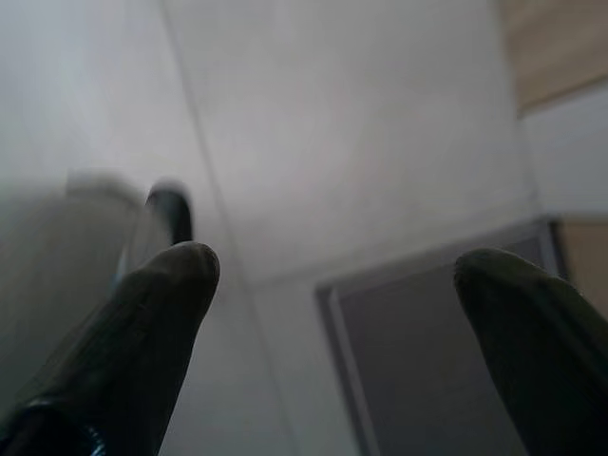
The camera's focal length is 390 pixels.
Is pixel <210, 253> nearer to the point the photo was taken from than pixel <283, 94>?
Yes
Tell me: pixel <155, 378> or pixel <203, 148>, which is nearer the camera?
Pixel <155, 378>
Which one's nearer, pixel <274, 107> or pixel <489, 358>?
Pixel <489, 358>
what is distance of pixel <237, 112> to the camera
58.5 cm
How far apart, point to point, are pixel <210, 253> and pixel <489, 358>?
7.4 cm
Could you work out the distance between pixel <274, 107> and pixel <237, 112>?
5.7 cm
